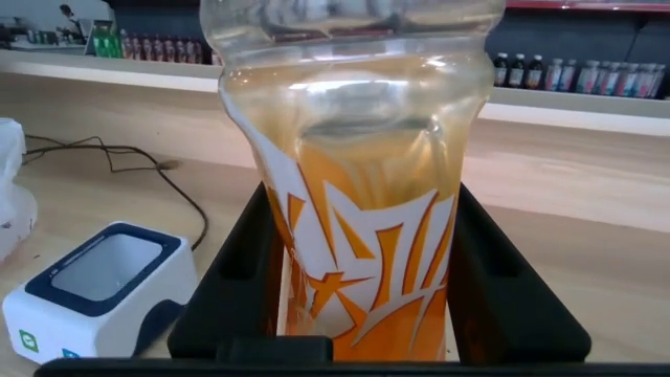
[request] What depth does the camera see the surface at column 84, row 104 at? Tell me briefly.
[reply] Approximately 67.6 centimeters.
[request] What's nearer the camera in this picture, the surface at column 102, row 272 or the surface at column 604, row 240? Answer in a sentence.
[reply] The surface at column 102, row 272 is nearer.
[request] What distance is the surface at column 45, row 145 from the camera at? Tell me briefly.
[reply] 69.4 centimeters from the camera.
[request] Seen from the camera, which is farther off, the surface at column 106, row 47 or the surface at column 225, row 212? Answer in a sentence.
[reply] The surface at column 106, row 47 is the farther one.
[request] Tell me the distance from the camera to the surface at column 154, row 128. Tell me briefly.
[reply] Depth: 65.3 centimeters.
